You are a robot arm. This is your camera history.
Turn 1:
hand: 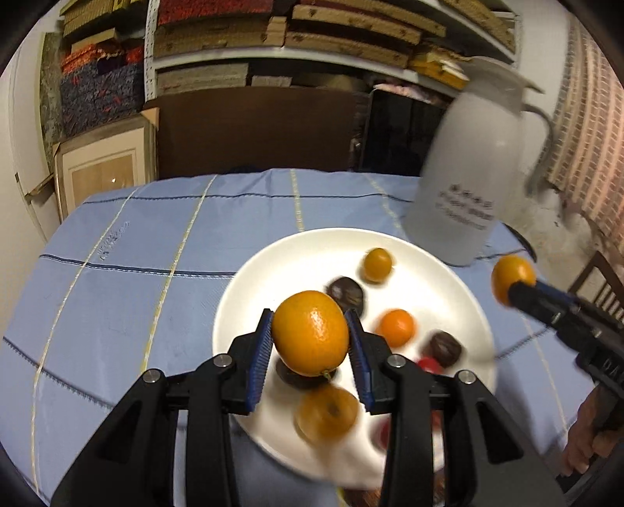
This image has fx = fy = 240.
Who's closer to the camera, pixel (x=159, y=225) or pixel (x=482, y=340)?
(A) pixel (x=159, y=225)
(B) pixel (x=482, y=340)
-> (B) pixel (x=482, y=340)
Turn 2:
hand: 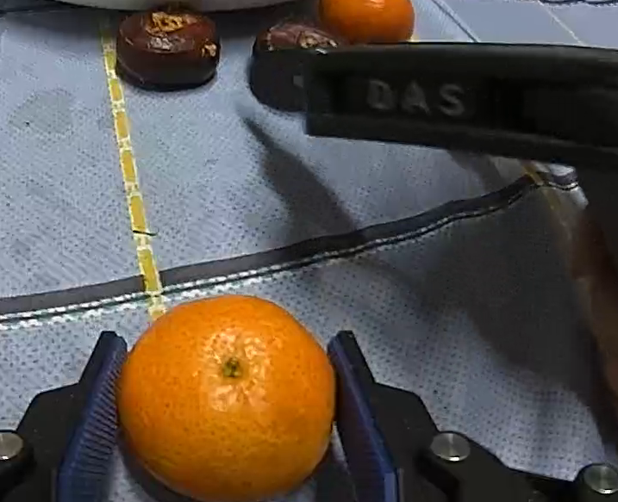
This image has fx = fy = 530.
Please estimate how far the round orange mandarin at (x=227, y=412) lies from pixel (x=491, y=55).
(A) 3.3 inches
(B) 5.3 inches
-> (A) 3.3 inches
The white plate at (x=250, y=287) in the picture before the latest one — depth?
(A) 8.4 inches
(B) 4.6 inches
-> (A) 8.4 inches
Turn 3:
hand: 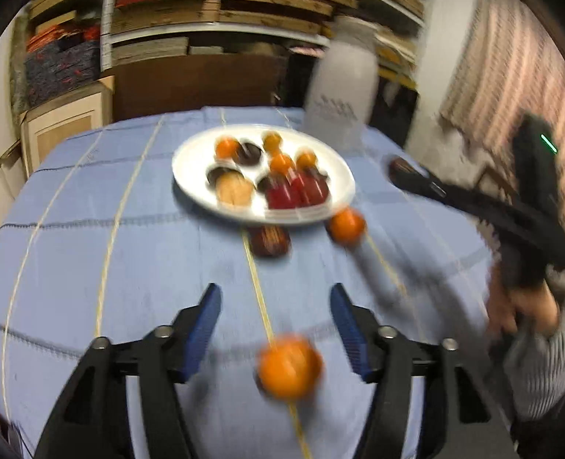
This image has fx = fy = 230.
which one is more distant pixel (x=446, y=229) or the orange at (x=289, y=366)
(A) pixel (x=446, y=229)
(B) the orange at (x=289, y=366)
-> (A) pixel (x=446, y=229)
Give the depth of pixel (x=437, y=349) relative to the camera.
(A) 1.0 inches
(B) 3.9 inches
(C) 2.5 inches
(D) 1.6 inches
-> (C) 2.5 inches
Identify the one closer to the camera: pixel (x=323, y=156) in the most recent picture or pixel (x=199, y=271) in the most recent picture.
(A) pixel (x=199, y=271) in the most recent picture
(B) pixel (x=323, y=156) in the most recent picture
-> (A) pixel (x=199, y=271) in the most recent picture
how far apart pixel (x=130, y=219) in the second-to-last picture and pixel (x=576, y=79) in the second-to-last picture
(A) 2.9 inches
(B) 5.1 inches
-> (B) 5.1 inches
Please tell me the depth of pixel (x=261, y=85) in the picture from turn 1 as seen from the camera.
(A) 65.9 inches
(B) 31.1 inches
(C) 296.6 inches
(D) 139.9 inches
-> (B) 31.1 inches
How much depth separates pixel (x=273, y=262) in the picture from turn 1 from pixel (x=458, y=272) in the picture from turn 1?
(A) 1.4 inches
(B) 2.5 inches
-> (B) 2.5 inches
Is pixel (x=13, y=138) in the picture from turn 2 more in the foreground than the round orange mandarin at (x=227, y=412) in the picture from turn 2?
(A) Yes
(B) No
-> (B) No
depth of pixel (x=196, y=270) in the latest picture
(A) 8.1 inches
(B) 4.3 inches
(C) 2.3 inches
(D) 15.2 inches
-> (A) 8.1 inches
